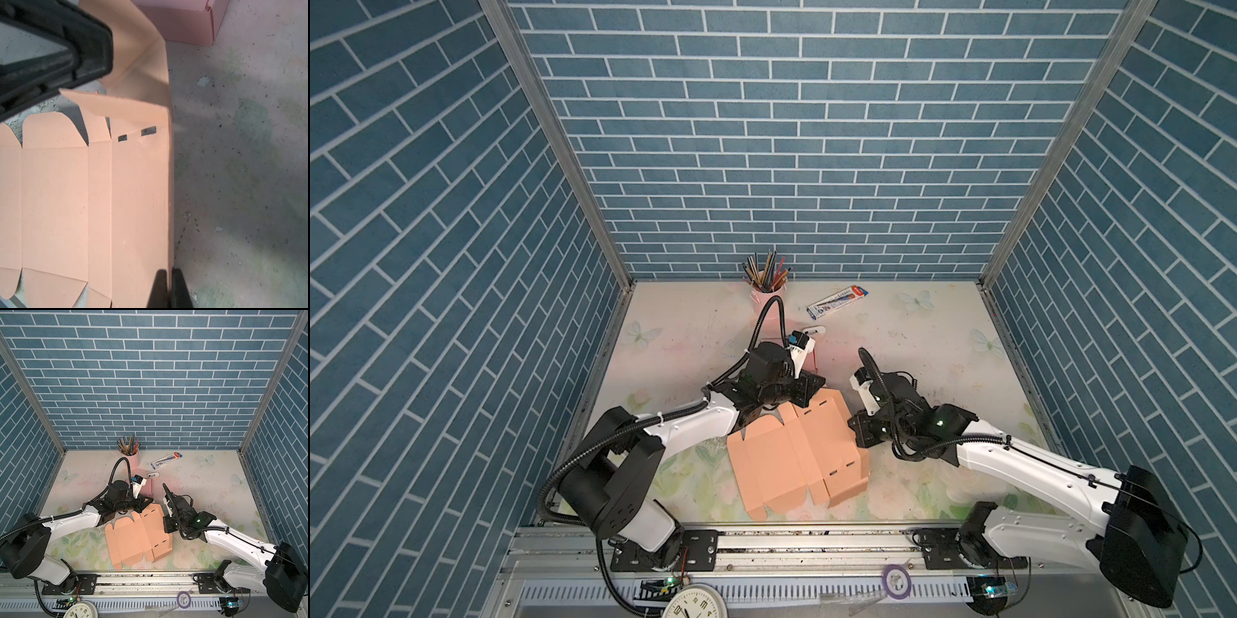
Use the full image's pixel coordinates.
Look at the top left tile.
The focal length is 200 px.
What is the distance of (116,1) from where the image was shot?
108 millimetres

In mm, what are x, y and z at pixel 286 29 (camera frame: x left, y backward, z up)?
(-124, -187, 109)

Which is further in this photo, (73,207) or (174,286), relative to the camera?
(73,207)

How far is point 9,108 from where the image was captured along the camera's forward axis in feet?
0.280

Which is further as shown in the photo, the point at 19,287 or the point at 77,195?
the point at 19,287

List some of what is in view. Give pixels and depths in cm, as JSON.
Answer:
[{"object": "paper box", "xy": [68, 200], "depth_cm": 22.1}]

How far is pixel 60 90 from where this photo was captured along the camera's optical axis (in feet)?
0.287

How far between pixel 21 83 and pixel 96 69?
0.029 metres

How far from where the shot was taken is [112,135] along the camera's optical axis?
183 millimetres

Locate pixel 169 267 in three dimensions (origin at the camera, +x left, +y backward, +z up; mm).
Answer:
(-7, -88, -48)

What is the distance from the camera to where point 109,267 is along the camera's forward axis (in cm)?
17.5

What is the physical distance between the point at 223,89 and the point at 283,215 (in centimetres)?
12.1

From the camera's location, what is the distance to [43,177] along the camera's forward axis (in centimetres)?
24.2

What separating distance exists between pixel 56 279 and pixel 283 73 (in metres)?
0.307

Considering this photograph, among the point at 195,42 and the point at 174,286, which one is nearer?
the point at 174,286

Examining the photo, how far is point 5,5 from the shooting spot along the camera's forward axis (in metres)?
0.067

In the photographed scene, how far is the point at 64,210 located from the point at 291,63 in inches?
10.37

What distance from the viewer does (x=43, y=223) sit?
238 mm
